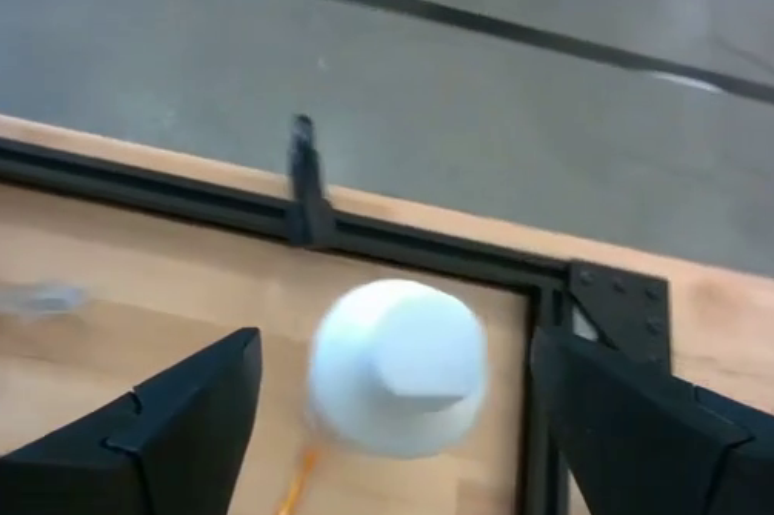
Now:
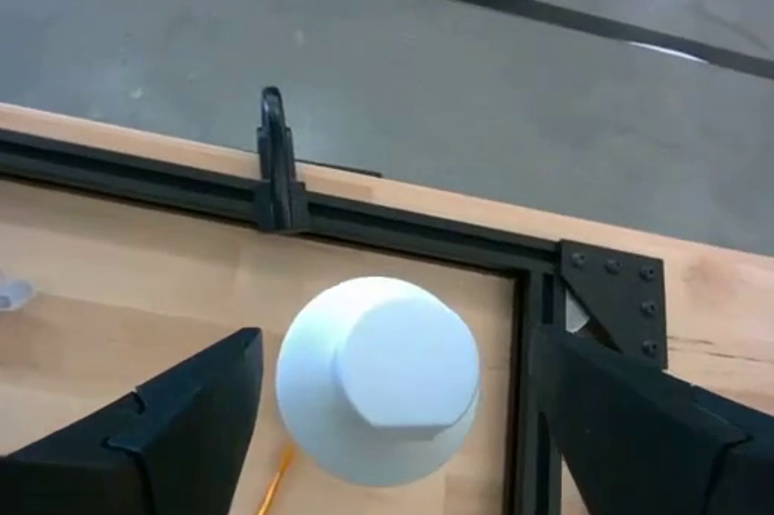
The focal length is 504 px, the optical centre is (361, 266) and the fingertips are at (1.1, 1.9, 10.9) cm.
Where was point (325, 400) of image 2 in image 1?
[357, 378]
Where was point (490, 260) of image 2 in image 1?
[503, 277]
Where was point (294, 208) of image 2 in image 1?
[322, 225]
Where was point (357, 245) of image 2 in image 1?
[379, 260]
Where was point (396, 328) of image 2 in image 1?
[416, 320]
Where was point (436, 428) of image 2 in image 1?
[448, 398]
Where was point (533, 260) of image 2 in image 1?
[543, 278]
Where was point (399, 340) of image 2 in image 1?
[421, 326]
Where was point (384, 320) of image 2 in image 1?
[405, 313]
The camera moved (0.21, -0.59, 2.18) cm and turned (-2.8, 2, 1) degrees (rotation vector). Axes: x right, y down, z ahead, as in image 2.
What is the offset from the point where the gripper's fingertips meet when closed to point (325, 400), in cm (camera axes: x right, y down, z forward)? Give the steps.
Same point in image 1: (357, 378)
Lens distortion: small
Without the rotation = (357, 378) rotated by (2.8, -2, -1) degrees = (341, 353)
Parallax in y = 353 - 400 = -47 px
Pixels from centre = 353 - 266 = 87 px
Depth = (focal length * move down - pixels from centre * move ahead) / parallax = (504 * (-0.59) - 87 * 2.18) / (-47) = (-297.36 - 189.66) / (-47) = -487.02 / (-47) = 10.4 cm
Right of the camera = (x - centre x) * depth / focal length = (325 - 361) * 10.4 / 504 = -0.7 cm
Down from the camera = (y - centre y) * depth / focal length = (400 - 266) * 10.4 / 504 = 2.8 cm
Offset = (right, down, depth) - fingertips = (-0.7, 2.8, 10.4) - (1.1, 1.9, 10.9) = (-1.8, 0.9, -0.5) cm
Is that point where the fingertips would close? yes
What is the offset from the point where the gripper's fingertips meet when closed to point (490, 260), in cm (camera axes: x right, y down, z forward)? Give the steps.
Same point in image 1: (503, 277)
Lens distortion: small
Without the rotation = (503, 277) rotated by (2.8, -2, -1) degrees = (484, 250)
Parallax in y = 250 - 260 = -10 px
Pixels from centre = 250 - 266 = -16 px
Depth = (focal length * move down - pixels from centre * move ahead) / parallax = (504 * (-0.59) - (-16) * 2.18) / (-10) = (-297.36 - (-34.88)) / (-10) = -262.48 / (-10) = 26.2 cm
Right of the camera = (x - centre x) * depth / focal length = (490 - 361) * 26.2 / 504 = 6.7 cm
Down from the camera = (y - centre y) * depth / focal length = (260 - 266) * 26.2 / 504 = -0.3 cm
Offset = (right, down, depth) - fingertips = (6.7, -0.3, 26.2) - (1.1, 1.9, 10.9) = (5.6, -2.2, 15.3) cm
Is that point where the fingertips would close? no
